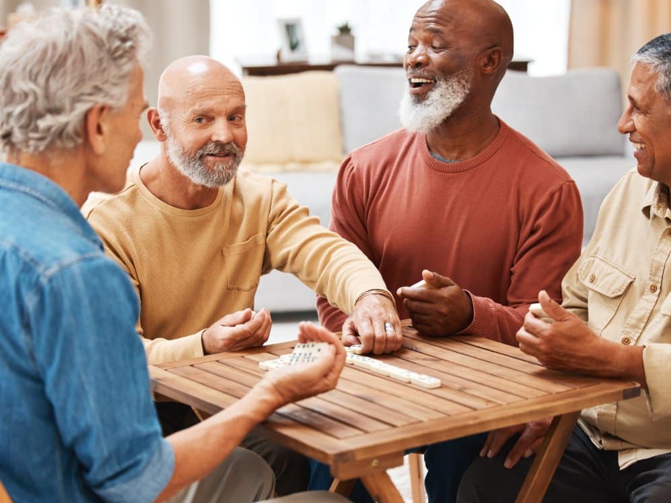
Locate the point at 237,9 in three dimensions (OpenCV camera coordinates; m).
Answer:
(-0.58, -1.45, 5.96)

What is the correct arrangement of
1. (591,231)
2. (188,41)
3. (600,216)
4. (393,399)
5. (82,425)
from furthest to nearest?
(188,41) > (591,231) > (600,216) > (393,399) > (82,425)

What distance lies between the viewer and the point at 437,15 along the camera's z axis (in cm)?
240

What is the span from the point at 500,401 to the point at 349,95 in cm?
367

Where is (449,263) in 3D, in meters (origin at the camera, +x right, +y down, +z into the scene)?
(0.27, 0.03, 2.35)

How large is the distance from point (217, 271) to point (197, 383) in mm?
535

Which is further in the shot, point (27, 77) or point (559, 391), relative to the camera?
point (559, 391)

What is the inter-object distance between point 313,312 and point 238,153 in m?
2.65

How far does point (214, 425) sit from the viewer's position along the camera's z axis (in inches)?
53.4

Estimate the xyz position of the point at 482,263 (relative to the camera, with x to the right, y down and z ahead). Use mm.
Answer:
(341, 29, 2319)

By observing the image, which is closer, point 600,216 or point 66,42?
point 66,42

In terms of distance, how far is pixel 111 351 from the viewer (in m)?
1.20

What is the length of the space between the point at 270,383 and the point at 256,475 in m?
0.46

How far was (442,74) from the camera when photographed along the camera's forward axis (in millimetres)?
2413

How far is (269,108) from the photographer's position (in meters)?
4.94

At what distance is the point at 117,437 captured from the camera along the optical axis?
120 cm

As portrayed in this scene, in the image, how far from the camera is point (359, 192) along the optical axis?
8.14 feet

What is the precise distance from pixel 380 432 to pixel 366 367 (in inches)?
14.2

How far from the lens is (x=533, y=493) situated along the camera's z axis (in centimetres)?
171

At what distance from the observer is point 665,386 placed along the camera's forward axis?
1.71 m

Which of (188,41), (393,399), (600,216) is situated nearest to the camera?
(393,399)

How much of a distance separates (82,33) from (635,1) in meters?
5.47
